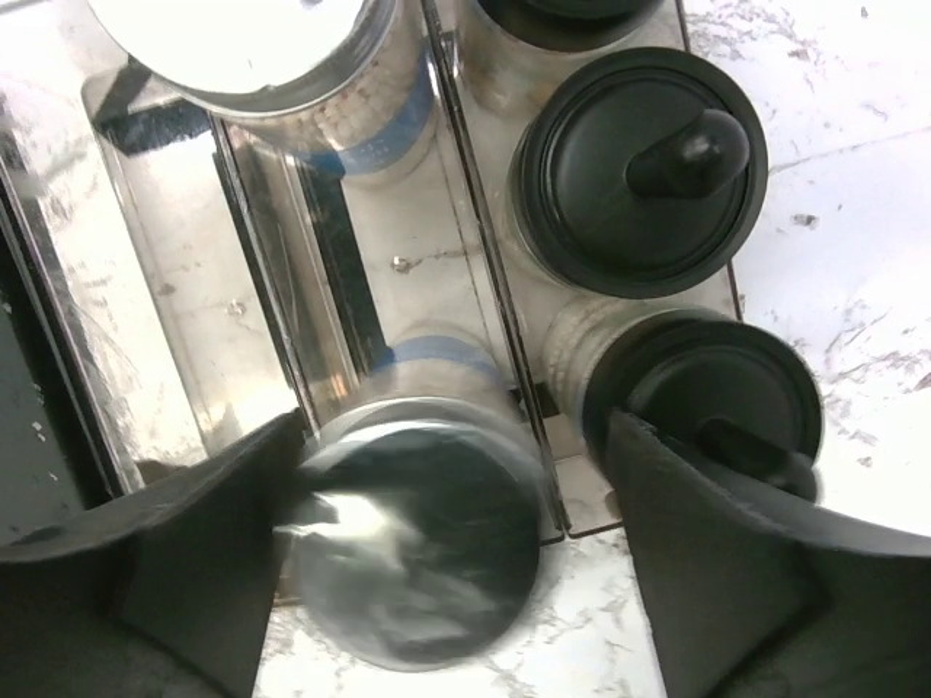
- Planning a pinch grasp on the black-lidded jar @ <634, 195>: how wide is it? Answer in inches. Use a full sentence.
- The physical width of the black-lidded jar @ <634, 195> comes out to 2.4 inches.
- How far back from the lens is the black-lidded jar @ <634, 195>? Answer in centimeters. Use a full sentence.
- Looking through the camera, the black-lidded jar @ <634, 195> is about 13.9 centimeters away.
